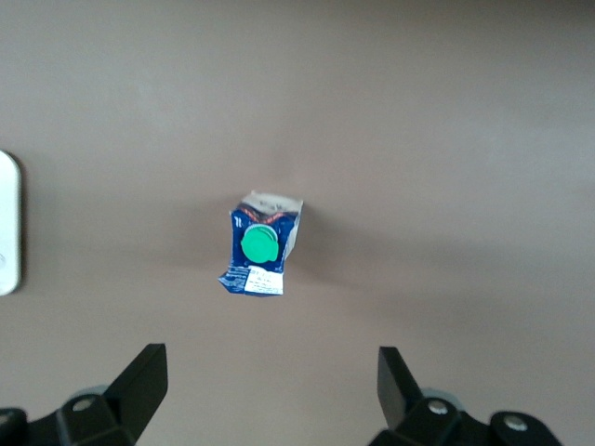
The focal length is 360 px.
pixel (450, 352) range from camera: 54.3 centimetres
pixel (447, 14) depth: 45.8 centimetres
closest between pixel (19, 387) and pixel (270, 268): pixel (270, 268)
